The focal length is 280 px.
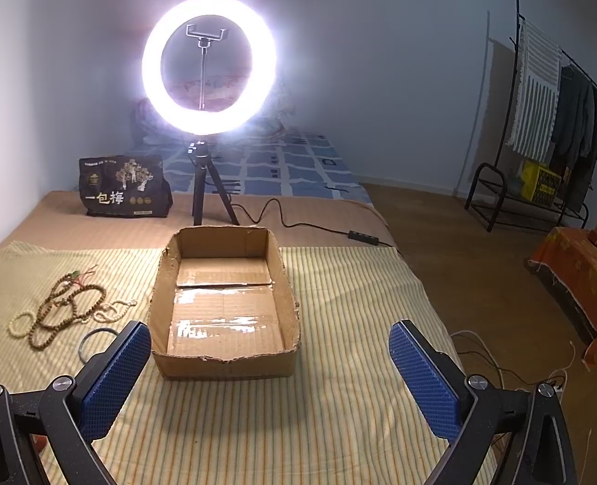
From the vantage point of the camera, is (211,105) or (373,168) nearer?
(211,105)

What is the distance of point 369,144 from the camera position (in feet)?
5.757

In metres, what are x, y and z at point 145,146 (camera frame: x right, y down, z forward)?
(-0.711, -0.458, 1.139)

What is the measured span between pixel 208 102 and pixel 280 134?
83.7 centimetres

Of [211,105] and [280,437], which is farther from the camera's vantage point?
[211,105]

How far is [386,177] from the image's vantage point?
1.889 meters

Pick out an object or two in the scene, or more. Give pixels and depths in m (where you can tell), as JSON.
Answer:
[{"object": "empty open cardboard box", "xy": [224, 303], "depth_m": 0.400}, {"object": "necklace", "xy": [65, 307]}, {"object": "clothes rack", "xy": [517, 57]}, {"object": "tripod", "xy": [200, 181], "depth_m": 0.508}]

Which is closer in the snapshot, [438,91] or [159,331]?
[159,331]

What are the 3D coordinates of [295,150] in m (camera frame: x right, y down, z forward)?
(-0.007, -0.422, 1.255)

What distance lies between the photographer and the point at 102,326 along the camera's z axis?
32.3 centimetres

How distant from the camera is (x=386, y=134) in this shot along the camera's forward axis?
1723 mm

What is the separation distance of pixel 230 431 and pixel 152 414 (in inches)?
3.55

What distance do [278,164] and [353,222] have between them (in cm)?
48.5

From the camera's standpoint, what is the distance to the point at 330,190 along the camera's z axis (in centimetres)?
85.5

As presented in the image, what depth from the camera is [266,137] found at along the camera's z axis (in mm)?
1227

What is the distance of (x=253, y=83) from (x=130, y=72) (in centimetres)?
101.8

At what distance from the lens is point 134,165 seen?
531 mm

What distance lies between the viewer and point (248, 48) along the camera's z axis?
0.368 meters
